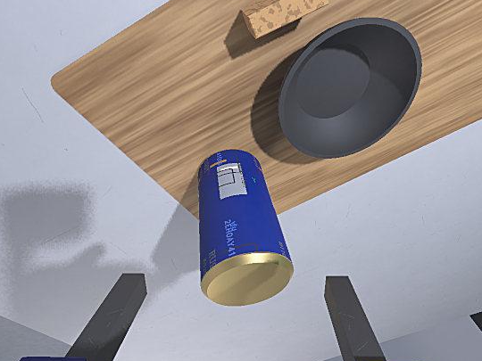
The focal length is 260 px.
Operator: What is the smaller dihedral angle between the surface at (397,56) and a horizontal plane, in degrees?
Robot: 60
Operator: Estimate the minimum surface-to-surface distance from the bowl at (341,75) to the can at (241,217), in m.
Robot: 0.042
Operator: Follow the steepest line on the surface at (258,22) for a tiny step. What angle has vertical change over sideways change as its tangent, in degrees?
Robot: 0
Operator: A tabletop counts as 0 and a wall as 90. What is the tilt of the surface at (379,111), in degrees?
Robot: 58
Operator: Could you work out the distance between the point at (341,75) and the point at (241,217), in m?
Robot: 0.148
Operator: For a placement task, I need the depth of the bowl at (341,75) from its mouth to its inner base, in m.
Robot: 0.032
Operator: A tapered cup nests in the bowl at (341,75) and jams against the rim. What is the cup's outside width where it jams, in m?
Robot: 0.108
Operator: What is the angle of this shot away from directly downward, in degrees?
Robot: 43
